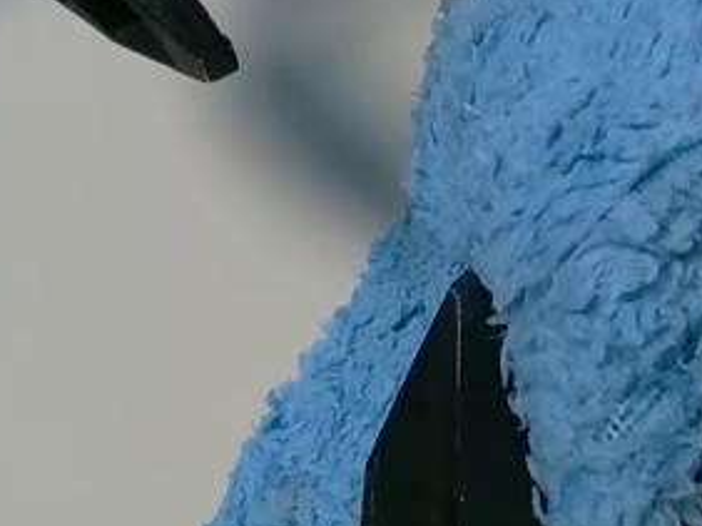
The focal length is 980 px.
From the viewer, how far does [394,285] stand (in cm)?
12.3

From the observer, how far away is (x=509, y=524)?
0.270ft

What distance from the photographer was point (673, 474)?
79 millimetres

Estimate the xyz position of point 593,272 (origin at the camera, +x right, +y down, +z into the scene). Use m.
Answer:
(0.021, 0.001, 0.082)

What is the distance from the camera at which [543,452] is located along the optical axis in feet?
0.275

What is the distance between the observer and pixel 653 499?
7.8cm

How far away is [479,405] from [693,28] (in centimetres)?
4.1

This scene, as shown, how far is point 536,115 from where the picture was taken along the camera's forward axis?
94 millimetres

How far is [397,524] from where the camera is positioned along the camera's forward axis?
0.086 meters

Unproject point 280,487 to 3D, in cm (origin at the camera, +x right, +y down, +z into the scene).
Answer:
(-0.8, 2.5, 11.3)

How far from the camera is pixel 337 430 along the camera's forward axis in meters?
0.113

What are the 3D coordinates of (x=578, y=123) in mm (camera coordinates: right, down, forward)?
(21, -13, 90)

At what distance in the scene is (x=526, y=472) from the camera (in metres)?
0.086
